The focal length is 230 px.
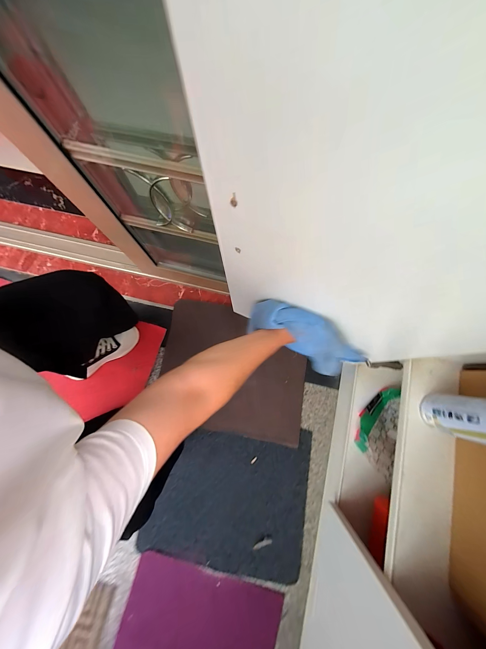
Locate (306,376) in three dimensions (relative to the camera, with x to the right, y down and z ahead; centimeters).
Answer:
(20.6, 17.0, 75.7)

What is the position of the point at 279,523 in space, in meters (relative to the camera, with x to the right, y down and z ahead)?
(0.104, 0.571, 0.667)

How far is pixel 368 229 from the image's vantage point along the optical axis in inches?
15.85

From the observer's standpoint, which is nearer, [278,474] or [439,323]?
[439,323]

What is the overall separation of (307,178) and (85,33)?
23.63 inches

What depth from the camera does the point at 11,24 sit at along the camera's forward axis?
0.27 meters

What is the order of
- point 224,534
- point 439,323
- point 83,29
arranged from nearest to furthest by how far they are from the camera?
point 439,323
point 83,29
point 224,534

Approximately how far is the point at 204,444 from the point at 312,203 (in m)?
0.70

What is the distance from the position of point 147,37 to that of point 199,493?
3.669 feet

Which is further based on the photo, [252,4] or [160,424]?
[160,424]

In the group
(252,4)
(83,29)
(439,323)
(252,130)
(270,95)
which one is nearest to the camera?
(252,4)

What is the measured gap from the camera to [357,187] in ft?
1.16

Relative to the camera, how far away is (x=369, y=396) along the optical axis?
0.63 meters

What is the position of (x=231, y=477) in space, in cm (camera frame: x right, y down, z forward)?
(-3.4, 46.3, 70.3)

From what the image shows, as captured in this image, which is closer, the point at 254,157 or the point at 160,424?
the point at 160,424

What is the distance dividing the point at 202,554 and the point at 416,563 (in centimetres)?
54.7

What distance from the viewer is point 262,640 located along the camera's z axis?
0.60 metres

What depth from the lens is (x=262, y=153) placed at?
301 millimetres

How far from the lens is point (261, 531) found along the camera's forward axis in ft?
2.17

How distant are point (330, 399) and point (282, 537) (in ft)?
1.33

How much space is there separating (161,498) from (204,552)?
18.9cm

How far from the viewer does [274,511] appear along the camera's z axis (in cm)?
67.4

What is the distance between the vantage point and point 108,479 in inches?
7.72
